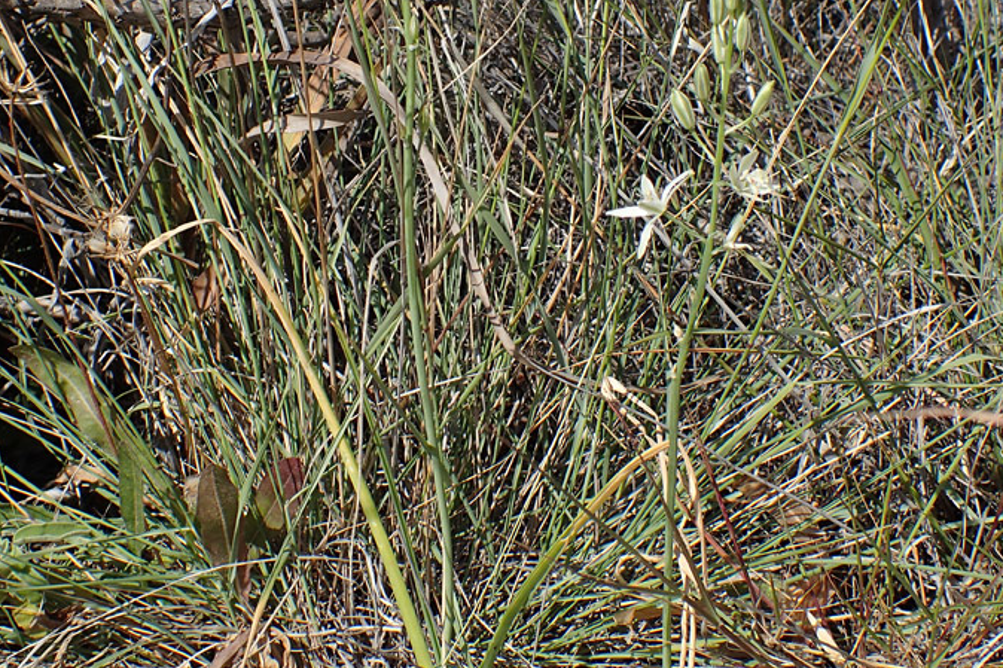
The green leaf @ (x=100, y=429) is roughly 0.03m across.
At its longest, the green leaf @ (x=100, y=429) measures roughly 0.12m.
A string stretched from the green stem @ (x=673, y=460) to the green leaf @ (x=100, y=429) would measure 0.38m.
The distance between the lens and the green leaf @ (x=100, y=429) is 0.82m.
